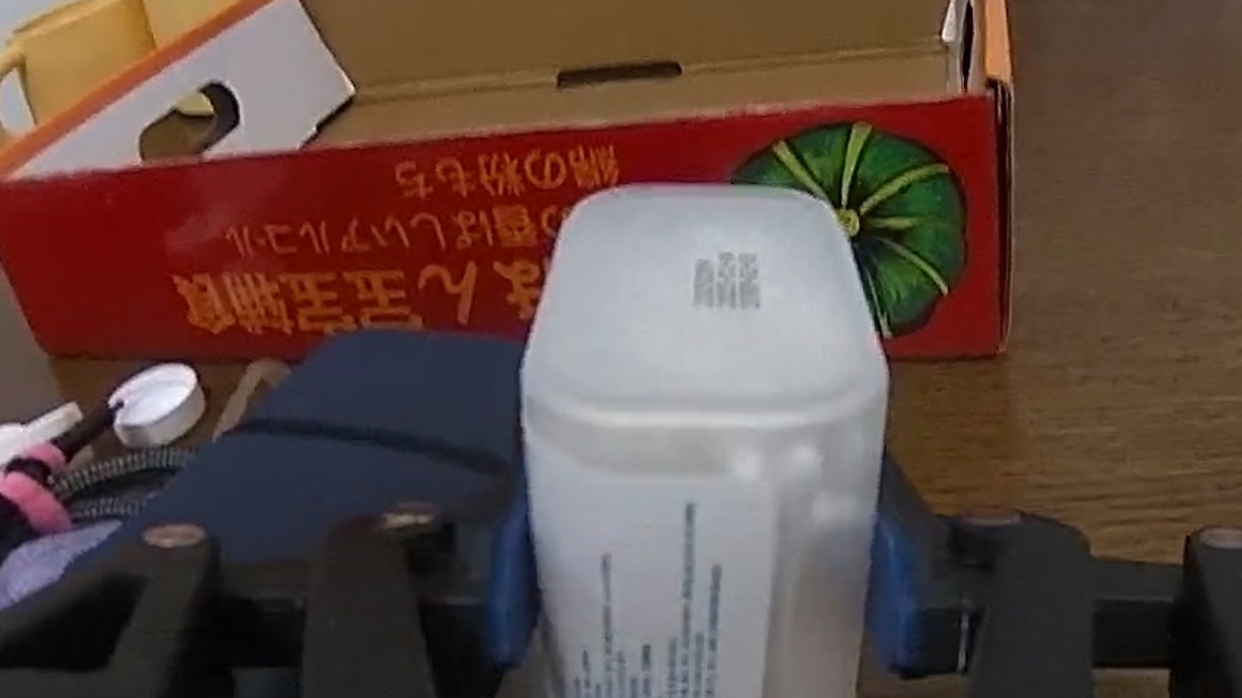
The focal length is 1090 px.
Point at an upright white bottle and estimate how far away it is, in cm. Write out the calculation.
Location: (701, 473)
Endpoints: (525, 474), (879, 474)
Apparent span = 879 - 525 = 354 px
True span ≈ 3.4 cm
Distance from the camera = focal length * true span / apparent span = 1090 * 3.4 / 354 = 10.5 cm
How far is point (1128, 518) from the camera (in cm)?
20.4
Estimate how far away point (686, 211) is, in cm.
12.6
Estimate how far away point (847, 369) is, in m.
0.10
